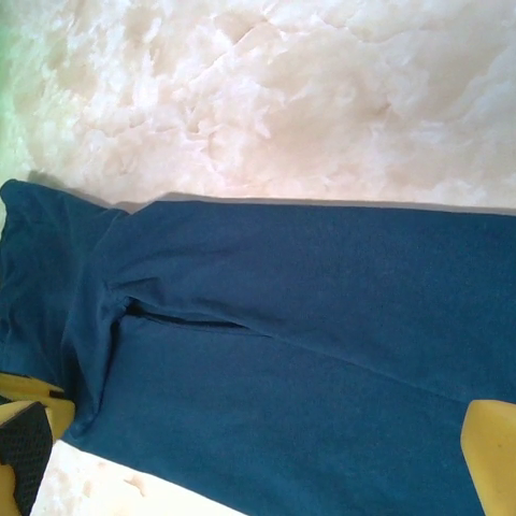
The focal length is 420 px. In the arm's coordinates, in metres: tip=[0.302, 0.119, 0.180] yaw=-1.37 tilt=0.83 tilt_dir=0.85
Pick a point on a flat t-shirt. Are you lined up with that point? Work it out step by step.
Flat t-shirt: at (340, 323)
Going straight down, the gripper lands at: (421, 371)
Offset right in the picture ~ -0.044 m
Offset up in the picture ~ 0.027 m
Picture right, in the arm's axes = (cos(yaw), sin(yaw)) = (cos(-1.37), sin(-1.37)) = (0.199, -0.980)
Picture up, in the arm's axes = (-sin(yaw), cos(yaw)) = (0.980, 0.199)
Move = offset right * picture right + offset up * picture up = -0.044 * (0.199, -0.980) + 0.027 * (0.980, 0.199) = (0.018, 0.048) m
Target = tip + move = (0.302, 0.119) + (0.018, 0.048) = (0.320, 0.167) m
Length of the move = sqrt(0.018**2 + 0.048**2) = 0.051 m
Lined up (within 0.02 m)? 0.051 >= 0.02, so no
